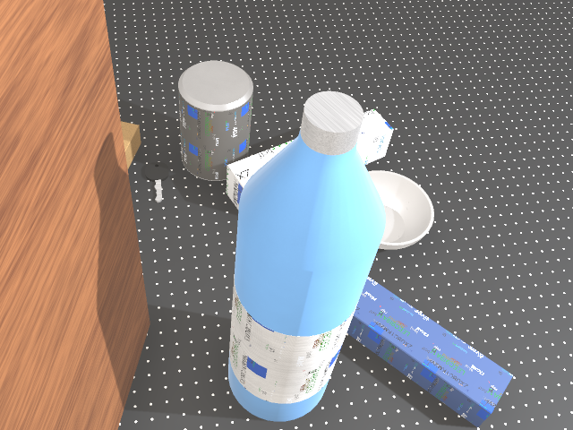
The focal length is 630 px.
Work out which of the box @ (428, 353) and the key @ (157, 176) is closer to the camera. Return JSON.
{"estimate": "box"}

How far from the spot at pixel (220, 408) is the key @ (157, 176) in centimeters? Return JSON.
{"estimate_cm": 26.5}

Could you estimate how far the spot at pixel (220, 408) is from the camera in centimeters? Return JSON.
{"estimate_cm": 53.1}

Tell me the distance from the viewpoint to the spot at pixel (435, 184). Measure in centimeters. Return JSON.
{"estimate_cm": 71.5}

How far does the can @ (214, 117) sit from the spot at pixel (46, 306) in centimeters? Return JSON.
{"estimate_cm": 33.6}

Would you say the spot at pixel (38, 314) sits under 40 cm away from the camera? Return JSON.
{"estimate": true}

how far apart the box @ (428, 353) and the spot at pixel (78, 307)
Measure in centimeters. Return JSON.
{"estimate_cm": 31.3}

